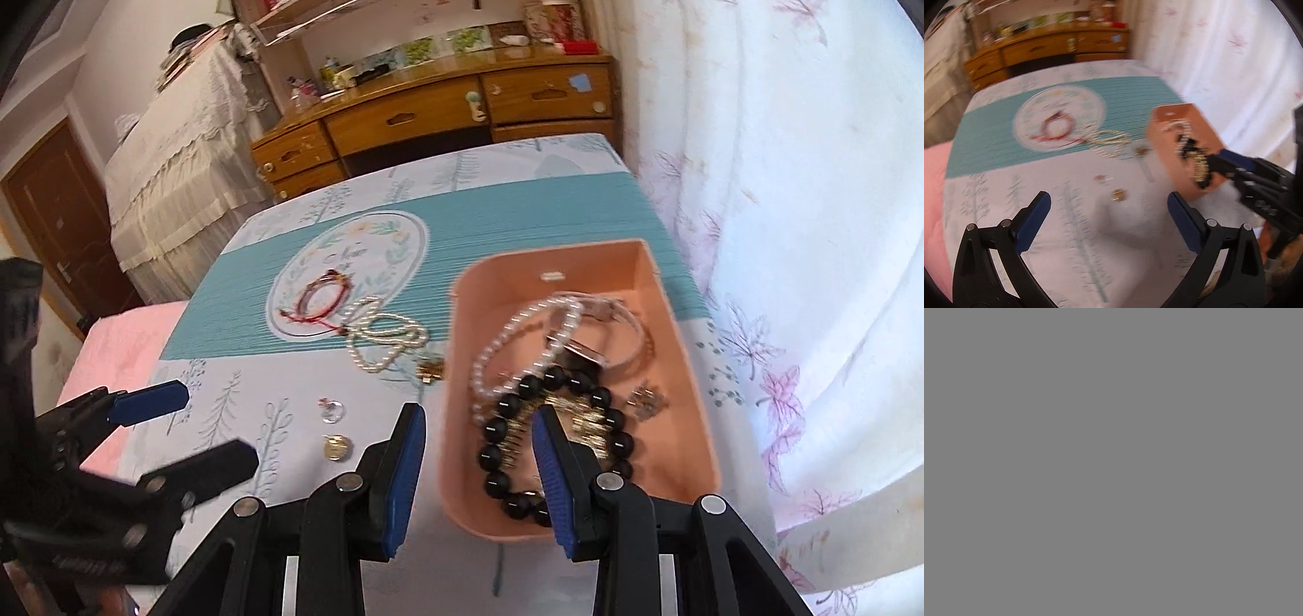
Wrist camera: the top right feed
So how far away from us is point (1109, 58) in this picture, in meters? approximately 0.762 m
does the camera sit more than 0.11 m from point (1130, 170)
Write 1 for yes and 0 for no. 1
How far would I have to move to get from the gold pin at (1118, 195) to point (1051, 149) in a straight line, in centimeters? approximately 12.5 cm
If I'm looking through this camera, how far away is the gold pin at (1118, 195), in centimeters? approximately 18.8 cm
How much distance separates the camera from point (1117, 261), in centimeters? approximately 14.0 cm
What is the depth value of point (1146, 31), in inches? approximately 19.6 in
